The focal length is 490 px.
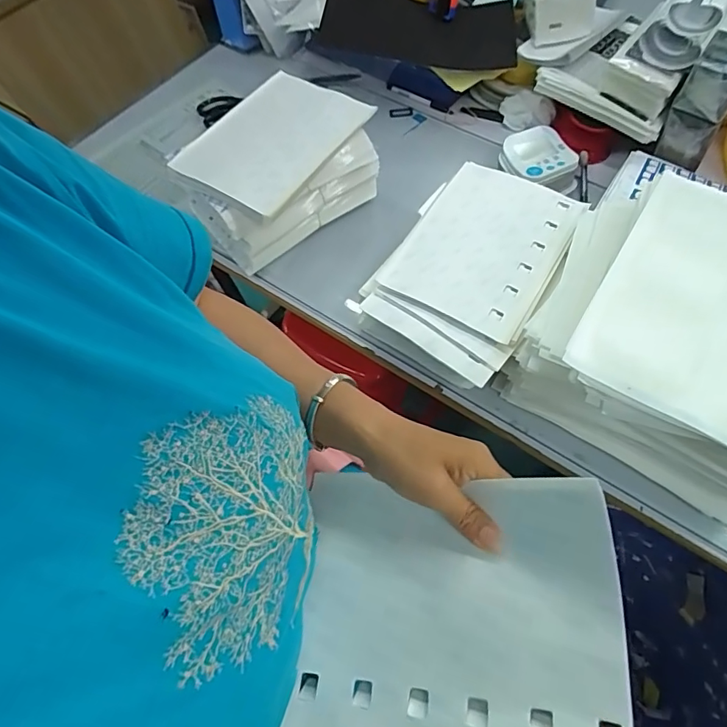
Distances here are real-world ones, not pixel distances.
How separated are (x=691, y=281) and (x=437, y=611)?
1.224 feet

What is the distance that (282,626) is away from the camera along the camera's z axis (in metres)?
0.290

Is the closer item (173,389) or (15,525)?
(15,525)

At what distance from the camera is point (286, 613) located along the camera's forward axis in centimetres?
29.5

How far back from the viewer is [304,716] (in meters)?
0.323

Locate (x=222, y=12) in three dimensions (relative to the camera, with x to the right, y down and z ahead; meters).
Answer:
(-0.240, -0.615, 0.883)

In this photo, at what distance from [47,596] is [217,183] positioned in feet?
1.713

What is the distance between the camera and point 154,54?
1311 mm

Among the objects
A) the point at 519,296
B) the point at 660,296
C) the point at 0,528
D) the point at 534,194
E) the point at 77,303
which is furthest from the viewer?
the point at 534,194

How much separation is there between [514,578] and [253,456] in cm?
18.0

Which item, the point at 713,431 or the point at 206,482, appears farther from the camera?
the point at 713,431

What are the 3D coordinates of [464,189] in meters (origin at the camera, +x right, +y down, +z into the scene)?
(0.134, -0.224, 0.617)

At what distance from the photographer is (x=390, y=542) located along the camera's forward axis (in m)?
0.346

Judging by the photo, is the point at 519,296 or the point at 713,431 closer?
the point at 713,431

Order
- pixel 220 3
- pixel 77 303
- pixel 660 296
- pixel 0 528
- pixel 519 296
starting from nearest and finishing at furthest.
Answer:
1. pixel 0 528
2. pixel 77 303
3. pixel 660 296
4. pixel 519 296
5. pixel 220 3

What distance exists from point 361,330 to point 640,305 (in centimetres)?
33.6

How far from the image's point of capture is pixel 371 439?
0.339 m

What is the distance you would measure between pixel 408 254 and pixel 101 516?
43.4 centimetres

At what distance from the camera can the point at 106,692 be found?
0.646 ft

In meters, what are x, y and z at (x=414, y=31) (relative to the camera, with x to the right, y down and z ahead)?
(0.090, -0.549, 0.797)

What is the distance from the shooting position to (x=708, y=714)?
693 mm

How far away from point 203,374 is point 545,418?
0.414 metres

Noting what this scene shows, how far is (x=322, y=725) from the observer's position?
31.8cm
